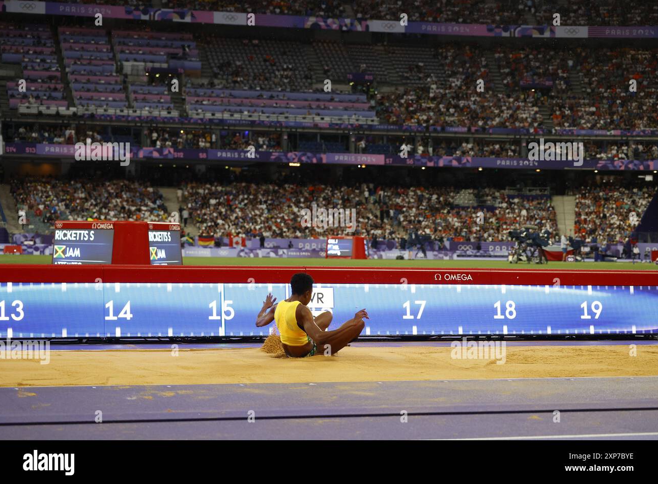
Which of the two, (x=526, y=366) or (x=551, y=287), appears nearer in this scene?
(x=526, y=366)

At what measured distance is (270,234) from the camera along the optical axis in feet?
168

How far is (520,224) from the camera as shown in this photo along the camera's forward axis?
5536cm

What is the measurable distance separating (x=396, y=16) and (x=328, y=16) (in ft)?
21.5

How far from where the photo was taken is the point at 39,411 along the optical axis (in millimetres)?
6629

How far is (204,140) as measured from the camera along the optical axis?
5724 centimetres

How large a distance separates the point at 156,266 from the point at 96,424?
243 inches

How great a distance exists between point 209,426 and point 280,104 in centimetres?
5517

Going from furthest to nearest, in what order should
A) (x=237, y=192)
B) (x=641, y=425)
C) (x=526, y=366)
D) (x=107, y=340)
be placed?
(x=237, y=192) > (x=107, y=340) > (x=526, y=366) > (x=641, y=425)

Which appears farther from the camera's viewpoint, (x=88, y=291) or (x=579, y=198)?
(x=579, y=198)

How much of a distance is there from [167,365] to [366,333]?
158 inches

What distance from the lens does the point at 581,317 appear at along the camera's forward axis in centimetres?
1306

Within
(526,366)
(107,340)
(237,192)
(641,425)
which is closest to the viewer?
(641,425)

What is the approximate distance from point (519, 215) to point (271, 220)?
64.8 feet

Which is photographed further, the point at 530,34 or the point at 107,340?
the point at 530,34

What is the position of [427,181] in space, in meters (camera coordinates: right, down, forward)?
(8.52, -5.18, 61.98)

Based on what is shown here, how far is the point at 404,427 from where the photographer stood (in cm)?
626

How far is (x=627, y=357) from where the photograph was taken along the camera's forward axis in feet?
35.9

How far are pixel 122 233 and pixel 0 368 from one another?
33.5 ft

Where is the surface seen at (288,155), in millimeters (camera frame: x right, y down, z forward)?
(-3186, -6856, 56937)

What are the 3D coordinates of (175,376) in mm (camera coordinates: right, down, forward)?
(-1883, 1653, 8802)

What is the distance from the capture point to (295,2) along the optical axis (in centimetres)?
6600

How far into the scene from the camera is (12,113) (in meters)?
53.6
